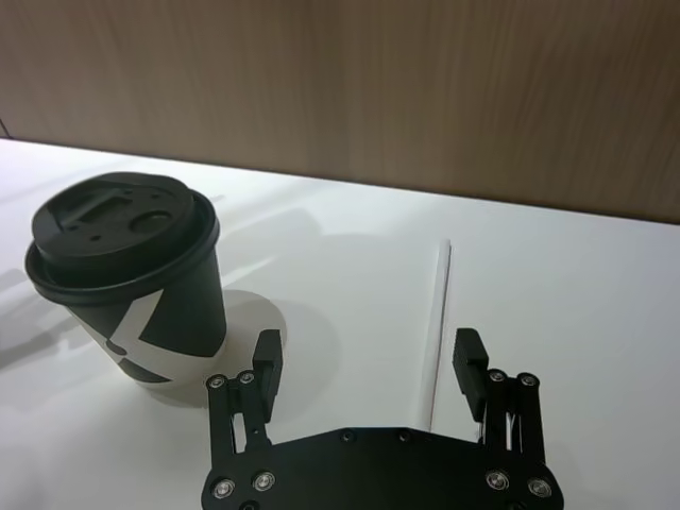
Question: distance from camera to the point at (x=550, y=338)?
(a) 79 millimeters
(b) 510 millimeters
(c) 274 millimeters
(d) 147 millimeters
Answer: (c)

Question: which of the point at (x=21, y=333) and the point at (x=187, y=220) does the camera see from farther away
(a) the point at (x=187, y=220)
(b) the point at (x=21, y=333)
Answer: (b)

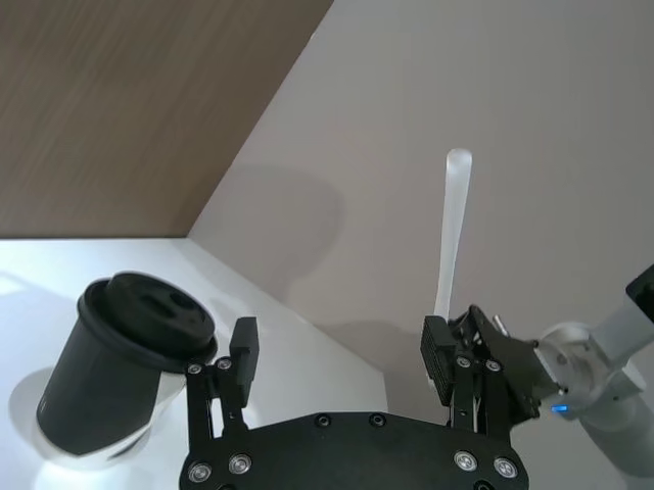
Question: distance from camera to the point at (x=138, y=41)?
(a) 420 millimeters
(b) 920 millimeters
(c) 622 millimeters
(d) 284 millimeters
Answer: (a)

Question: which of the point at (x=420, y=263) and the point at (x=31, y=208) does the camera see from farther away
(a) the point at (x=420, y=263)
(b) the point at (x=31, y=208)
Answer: (a)

